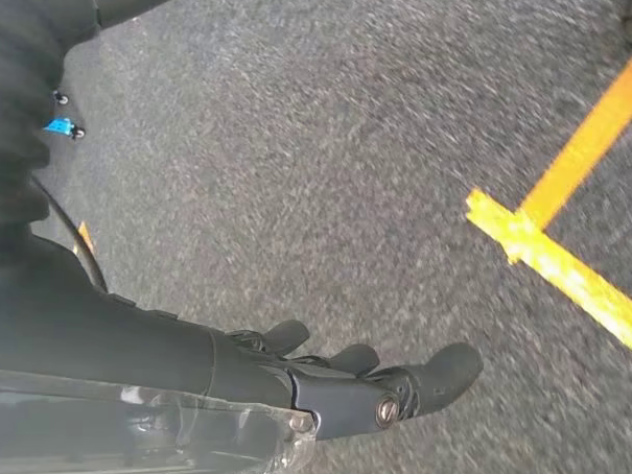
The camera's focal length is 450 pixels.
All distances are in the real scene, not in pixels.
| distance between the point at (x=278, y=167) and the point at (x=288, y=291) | 28 centimetres |
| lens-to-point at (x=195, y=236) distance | 127 centimetres |
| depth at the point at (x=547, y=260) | 56 centimetres |
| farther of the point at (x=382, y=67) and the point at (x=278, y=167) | The point at (x=278, y=167) |
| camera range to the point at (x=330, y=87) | 90 centimetres |
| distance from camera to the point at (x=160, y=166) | 148 centimetres |
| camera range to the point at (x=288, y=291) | 95 centimetres |
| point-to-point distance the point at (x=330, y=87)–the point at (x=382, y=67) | 14 centimetres |
